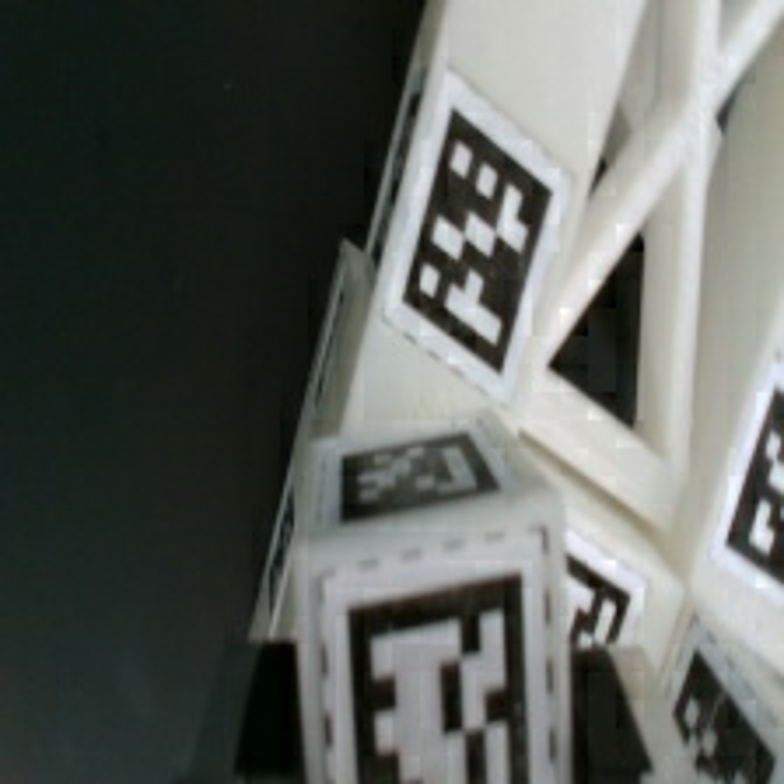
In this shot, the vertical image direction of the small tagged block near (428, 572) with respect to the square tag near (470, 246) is down.
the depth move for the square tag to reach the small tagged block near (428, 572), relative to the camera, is closer
